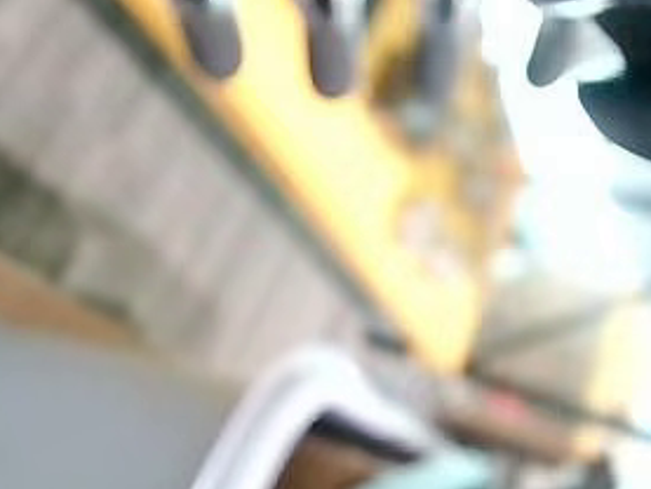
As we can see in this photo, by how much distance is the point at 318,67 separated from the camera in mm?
133

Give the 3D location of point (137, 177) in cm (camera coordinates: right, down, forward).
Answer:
(-22.2, -8.0, 86.7)

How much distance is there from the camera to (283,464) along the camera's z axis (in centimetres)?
38.0

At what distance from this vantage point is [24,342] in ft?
1.592

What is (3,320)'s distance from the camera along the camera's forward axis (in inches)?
20.90

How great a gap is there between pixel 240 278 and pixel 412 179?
12.16 inches

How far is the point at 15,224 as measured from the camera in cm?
74.9

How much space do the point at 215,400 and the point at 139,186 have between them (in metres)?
0.535

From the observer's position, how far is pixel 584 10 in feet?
0.247

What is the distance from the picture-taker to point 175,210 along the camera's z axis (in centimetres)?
93.8

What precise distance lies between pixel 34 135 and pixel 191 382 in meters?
0.437

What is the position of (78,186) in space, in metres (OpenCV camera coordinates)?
(-0.268, -0.064, 0.800)

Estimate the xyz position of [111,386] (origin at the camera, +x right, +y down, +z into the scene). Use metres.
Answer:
(-0.122, 0.082, 0.422)

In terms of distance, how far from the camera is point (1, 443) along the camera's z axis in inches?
17.06

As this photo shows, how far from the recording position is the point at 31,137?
0.736 meters
